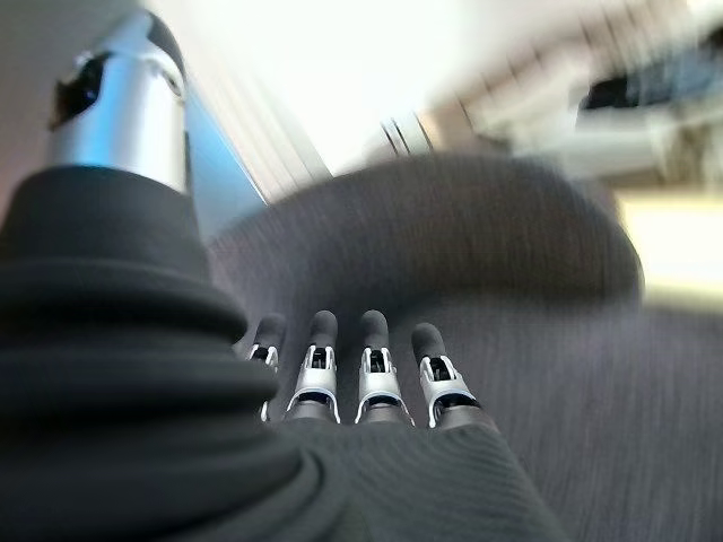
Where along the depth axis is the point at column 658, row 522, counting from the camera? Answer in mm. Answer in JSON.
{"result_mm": 268}
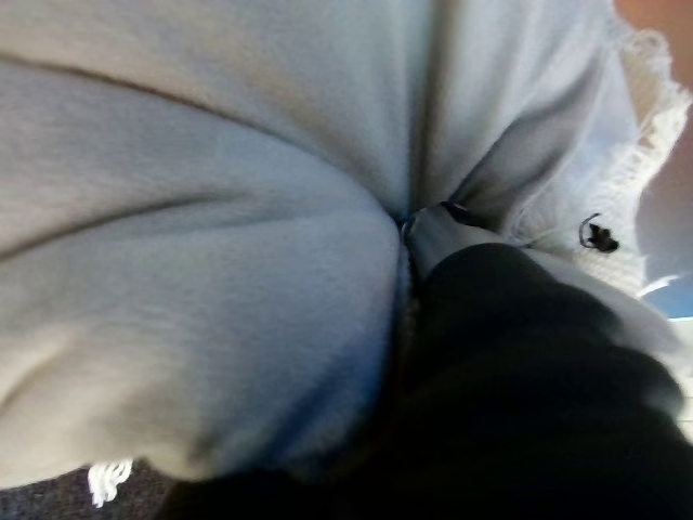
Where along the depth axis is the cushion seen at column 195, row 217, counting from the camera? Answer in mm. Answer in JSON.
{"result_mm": 57}
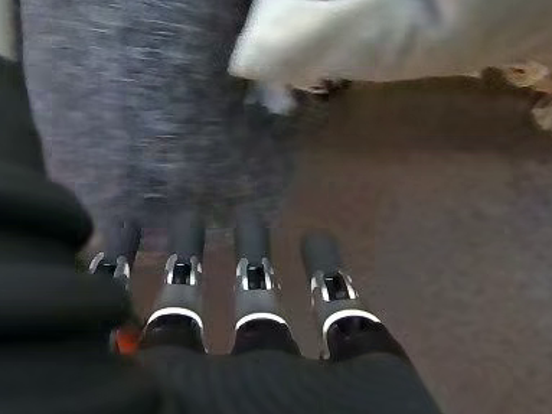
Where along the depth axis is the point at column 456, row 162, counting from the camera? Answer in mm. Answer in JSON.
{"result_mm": 499}
